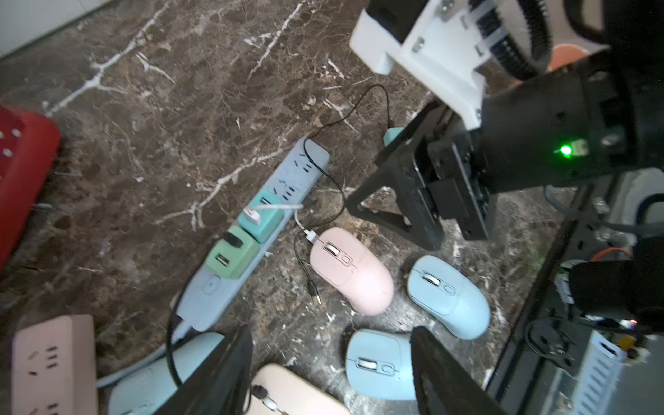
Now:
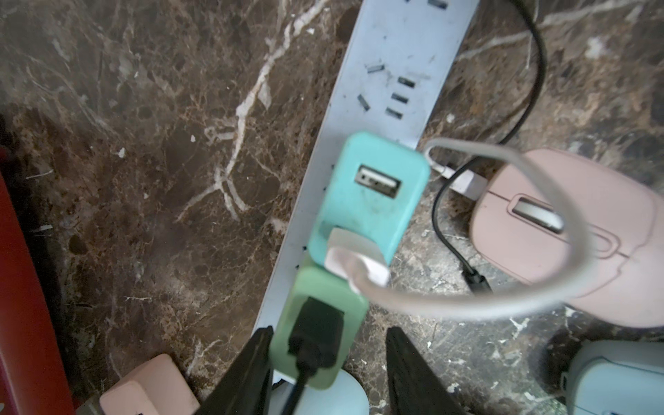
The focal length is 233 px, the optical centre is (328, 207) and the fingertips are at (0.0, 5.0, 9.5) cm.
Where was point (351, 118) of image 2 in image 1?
[269, 194]
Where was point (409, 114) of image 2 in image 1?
[290, 199]
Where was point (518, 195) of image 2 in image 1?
[327, 241]
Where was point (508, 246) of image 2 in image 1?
[321, 262]
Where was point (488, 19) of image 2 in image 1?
[328, 181]
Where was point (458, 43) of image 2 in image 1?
[310, 183]
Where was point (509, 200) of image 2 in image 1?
[323, 242]
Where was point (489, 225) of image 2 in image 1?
[316, 254]
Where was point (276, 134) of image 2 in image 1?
[234, 195]
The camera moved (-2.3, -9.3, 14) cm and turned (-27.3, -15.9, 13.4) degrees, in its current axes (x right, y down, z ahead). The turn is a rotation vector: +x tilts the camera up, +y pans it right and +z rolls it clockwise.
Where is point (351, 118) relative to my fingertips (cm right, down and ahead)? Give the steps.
Match in image 1: (269, 194)
Lens distortion: small, but non-square pixels can throw off triangulation
Estimated depth ≈ 10.7 cm
Right of the camera ≈ 1.1 cm
Down from the camera ≈ -3.8 cm
From the fingertips = (right, down, depth) − fingertips = (1.1, -3.8, 10.7) − (0.0, 5.0, 9.5) = (1.1, -8.8, 1.2) cm
Between the fingers? no
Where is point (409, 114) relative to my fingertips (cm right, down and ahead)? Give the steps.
Match in image 1: (290, 199)
Lens distortion: small
With the camera's turn undone = (290, 199) rotated by (27.3, 15.9, -13.4) degrees = (340, 80)
Shift in x = 340 − 409 = -69 px
Pixels from centre = 340 − 328 = 12 px
Depth = (focal length × move right − pixels from centre × move ahead) / shift = (233 × (-2.3) − 12 × 14) / (-69) = (-535.9 − 168) / (-69) = -703.9 / (-69) = 10.2 cm
Right of the camera ≈ 3.5 cm
Down from the camera ≈ -3.8 cm
From the fingertips = (right, down, depth) − fingertips = (3.5, -3.8, 10.2) − (0.0, 5.0, 9.5) = (3.5, -8.8, 0.7) cm
Between the fingers? no
